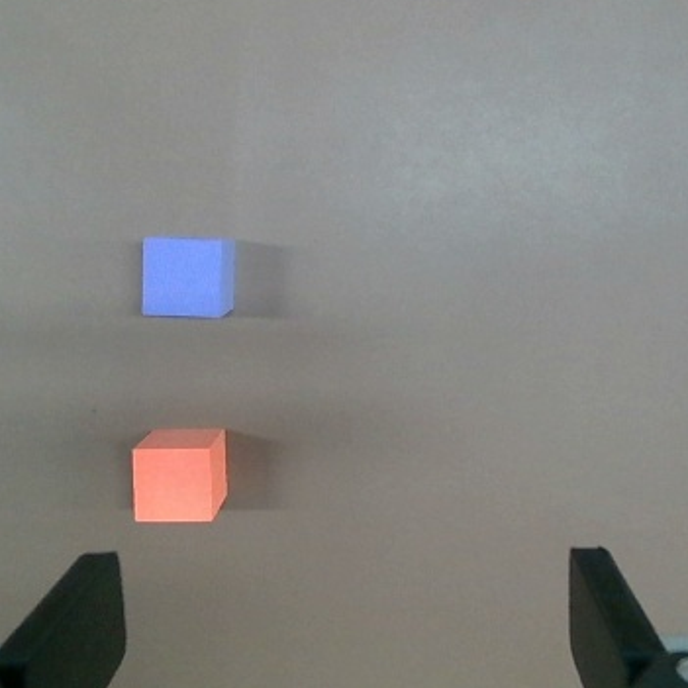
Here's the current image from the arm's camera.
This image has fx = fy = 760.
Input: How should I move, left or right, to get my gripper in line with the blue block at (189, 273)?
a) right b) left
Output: b) left
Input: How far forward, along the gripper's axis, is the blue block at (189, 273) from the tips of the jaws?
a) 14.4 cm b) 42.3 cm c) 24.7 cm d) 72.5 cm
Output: b) 42.3 cm
